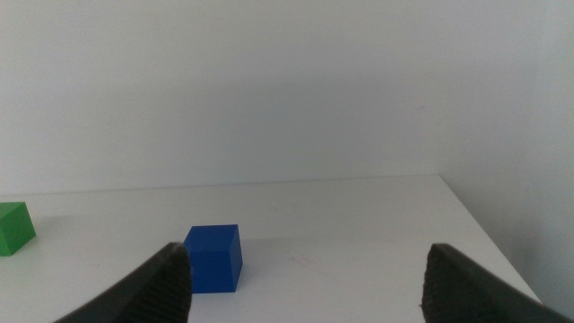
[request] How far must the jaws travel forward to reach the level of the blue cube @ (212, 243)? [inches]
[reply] 9.9
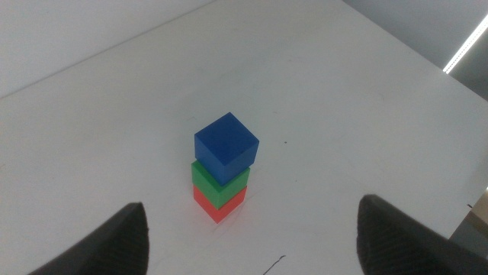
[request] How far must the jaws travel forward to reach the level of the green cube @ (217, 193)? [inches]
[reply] 9.5
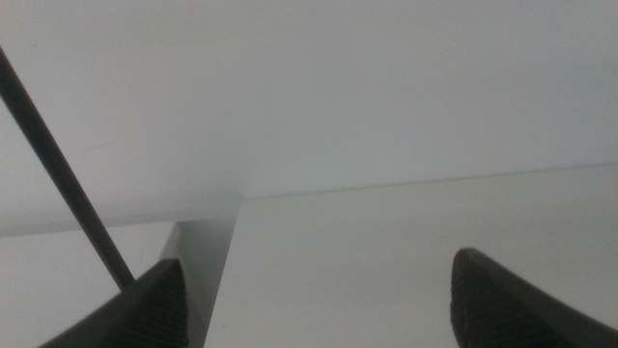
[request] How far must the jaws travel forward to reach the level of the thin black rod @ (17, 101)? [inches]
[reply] 8.8
